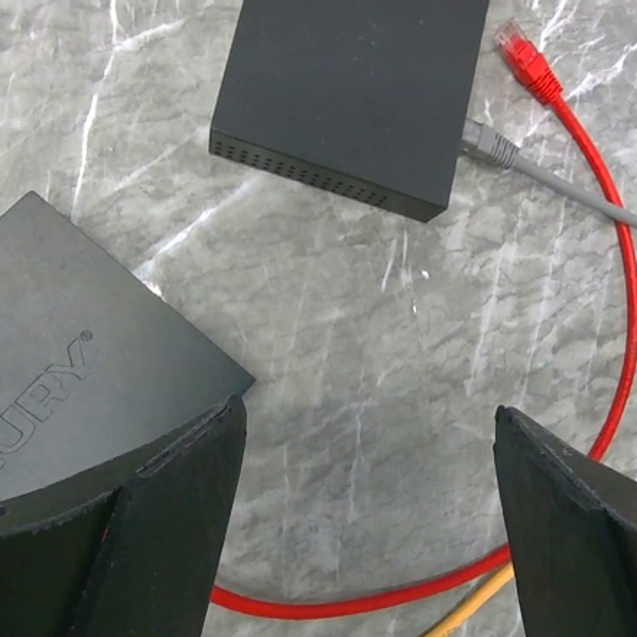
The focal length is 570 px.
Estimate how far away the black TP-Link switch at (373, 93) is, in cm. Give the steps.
True span ≈ 9.9 cm
Opposite edges: (227, 65), (465, 112)
Apparent span = √((465 - 227)² + (112 - 65)²) = 243 px
Depth = focal length · true span / apparent span = 570 · 9.9 / 243 = 23.2 cm
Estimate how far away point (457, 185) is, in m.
0.269
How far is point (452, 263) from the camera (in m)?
0.266
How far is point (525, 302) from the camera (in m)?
0.279
